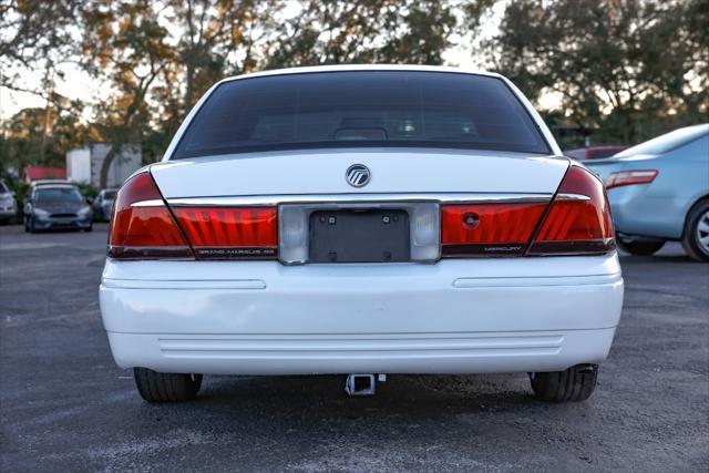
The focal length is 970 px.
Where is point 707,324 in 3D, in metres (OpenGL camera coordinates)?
(2.41, -0.60, -6.62)

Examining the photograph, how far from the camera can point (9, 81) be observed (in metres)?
32.2

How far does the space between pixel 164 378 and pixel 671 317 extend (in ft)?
13.7

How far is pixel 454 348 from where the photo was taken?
3395 mm

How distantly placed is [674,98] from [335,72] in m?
36.4

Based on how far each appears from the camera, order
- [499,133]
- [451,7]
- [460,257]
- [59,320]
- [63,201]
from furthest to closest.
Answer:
[451,7] → [63,201] → [59,320] → [499,133] → [460,257]

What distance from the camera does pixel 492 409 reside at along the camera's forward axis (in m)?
4.20

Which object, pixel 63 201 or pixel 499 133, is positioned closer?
pixel 499 133

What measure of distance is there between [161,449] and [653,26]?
36.3 metres

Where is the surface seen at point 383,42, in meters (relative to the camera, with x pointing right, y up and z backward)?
(1.14, 7.53, -37.59)

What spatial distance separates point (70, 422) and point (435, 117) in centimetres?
203

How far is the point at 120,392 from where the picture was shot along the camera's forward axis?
467 centimetres

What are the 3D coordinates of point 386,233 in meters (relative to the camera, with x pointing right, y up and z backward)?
(0.11, 0.01, -3.42)

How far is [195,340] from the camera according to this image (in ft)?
11.3

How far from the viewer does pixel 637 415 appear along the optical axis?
4121mm

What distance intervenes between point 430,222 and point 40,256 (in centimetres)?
1342

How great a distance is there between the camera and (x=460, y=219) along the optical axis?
11.2 feet

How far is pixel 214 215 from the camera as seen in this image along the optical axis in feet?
11.4

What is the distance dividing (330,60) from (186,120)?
33.5 m

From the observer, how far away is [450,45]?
37.2 metres

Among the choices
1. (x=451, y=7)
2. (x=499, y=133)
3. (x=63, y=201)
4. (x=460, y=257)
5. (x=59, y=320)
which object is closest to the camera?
(x=460, y=257)

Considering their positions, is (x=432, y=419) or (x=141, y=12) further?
(x=141, y=12)

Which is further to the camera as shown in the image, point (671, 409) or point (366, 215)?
point (671, 409)
